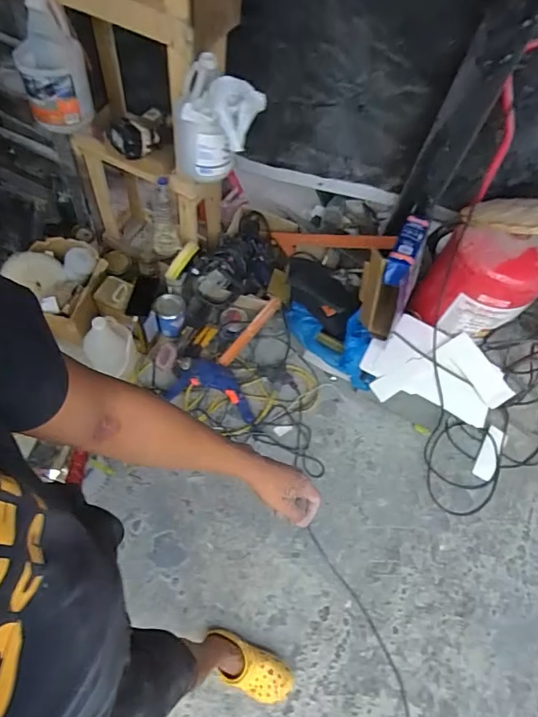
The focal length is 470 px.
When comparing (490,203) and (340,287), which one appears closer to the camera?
(490,203)

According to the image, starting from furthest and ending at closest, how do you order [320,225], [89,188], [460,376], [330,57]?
[320,225] → [89,188] → [460,376] → [330,57]

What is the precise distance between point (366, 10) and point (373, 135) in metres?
0.354

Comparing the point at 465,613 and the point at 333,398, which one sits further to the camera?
the point at 333,398

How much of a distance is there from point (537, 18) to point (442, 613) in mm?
1507

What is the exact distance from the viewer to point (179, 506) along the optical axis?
4.682ft

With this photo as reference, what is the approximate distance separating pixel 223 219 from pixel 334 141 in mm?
588

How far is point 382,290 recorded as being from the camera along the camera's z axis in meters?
1.365

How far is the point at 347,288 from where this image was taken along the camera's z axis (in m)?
1.649

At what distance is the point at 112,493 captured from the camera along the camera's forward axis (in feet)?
4.640

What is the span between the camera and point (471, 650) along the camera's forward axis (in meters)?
1.323

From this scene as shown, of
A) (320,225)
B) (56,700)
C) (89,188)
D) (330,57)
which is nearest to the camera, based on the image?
(56,700)

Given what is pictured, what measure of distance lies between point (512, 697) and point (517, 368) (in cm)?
104.4

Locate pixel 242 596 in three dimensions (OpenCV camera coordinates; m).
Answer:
(-0.079, 0.697, 1.336)

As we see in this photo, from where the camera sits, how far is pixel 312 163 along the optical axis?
5.082 ft

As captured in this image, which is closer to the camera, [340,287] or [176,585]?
[176,585]

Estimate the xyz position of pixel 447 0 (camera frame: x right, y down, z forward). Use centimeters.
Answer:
(40.6, -81.5, 110.8)

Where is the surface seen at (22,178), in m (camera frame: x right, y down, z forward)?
(-0.965, -0.702, 1.831)

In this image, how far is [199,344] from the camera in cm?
163.2

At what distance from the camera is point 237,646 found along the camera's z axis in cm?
120.3

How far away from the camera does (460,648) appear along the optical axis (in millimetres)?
1324

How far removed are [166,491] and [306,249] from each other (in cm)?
98.0

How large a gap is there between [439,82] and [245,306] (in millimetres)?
849
